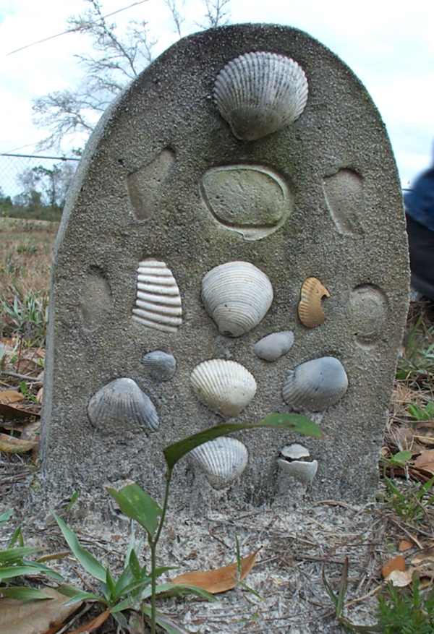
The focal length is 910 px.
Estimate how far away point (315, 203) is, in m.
0.95
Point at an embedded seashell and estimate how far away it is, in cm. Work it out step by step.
Position in the image: (260, 93)
Opposite edges: (219, 111), (305, 75)
Span in the image = sqrt((305 - 219)^2 + (111 - 75)^2) = 93 px
True span ≈ 9.0 cm
Distance = focal length * true span / span in the image = 910 * 9.0 / 93 = 88.1 cm
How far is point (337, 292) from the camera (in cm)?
97.5
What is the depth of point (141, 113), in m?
0.89
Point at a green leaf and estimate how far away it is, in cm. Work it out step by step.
Position in the image: (228, 428)
Opposite edges: (163, 450), (312, 421)
Span in the image = sqrt((312 - 163)^2 + (450 - 421)^2) = 152 px
True span ≈ 10.4 cm
Distance = focal length * true span / span in the image = 910 * 10.4 / 152 = 62.3 cm
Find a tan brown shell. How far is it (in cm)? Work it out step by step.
Position in the image: (312, 303)
Opposite edges: (310, 327), (313, 277)
Span in the image = sqrt((313 - 310)^2 + (327 - 277)^2) = 50 px
True span ≈ 5.3 cm
Distance = focal length * true span / span in the image = 910 * 5.3 / 50 = 96.5 cm
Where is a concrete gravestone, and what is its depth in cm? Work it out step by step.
Position in the image: (227, 274)
Opposite edges: (184, 502), (278, 28)
Span in the image = sqrt((278 - 184)^2 + (502 - 28)^2) = 483 px
True span ≈ 49.9 cm
Distance = focal length * true span / span in the image = 910 * 49.9 / 483 = 94.0 cm
